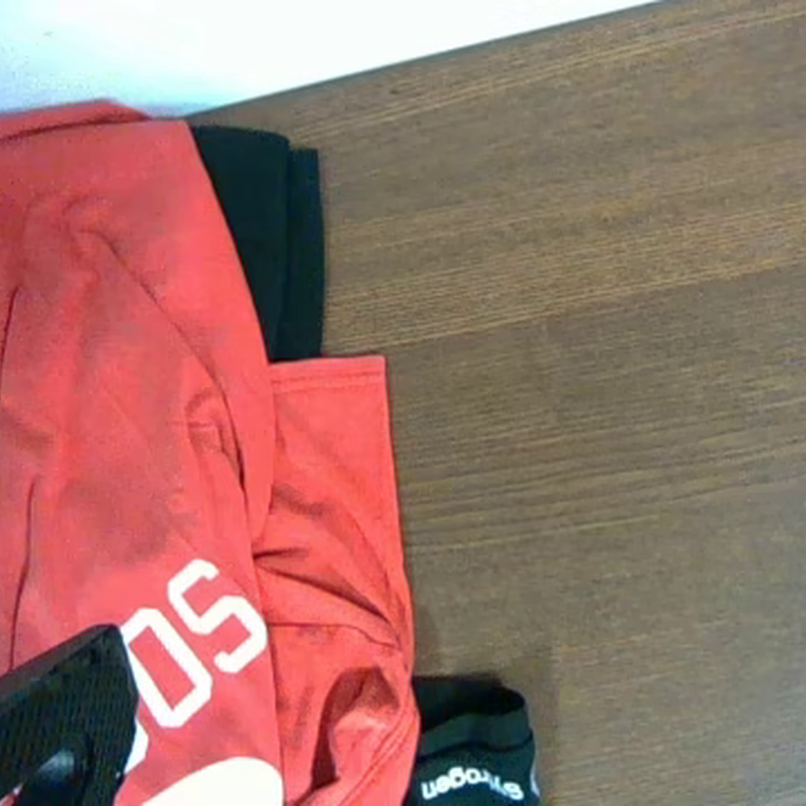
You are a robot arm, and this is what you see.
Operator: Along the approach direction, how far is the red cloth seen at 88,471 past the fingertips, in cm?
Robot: 22.0 cm forward.
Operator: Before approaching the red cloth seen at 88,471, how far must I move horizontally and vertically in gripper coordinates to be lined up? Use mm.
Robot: Move the gripper 189 mm left and 106 mm down.
